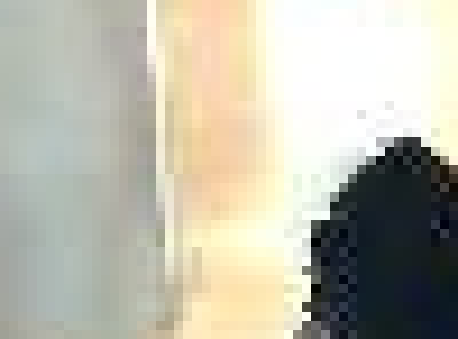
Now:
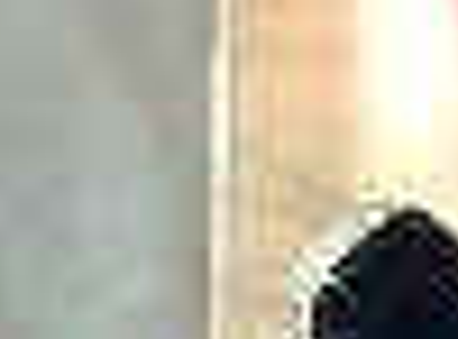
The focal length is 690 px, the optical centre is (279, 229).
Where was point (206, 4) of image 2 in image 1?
out of view
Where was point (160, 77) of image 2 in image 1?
[103, 2]
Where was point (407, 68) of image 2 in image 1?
out of view
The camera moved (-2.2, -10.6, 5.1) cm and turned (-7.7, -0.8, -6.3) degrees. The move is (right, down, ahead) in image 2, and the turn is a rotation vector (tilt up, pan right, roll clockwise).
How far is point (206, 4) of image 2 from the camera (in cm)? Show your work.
Same point in image 1: out of view, so can't triangulate
Depth by eye: about 28.0 cm
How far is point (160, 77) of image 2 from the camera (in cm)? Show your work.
Same point in image 1: (103, 2)
Lens distortion: too large to triangulate
Depth by eye: about 26.1 cm
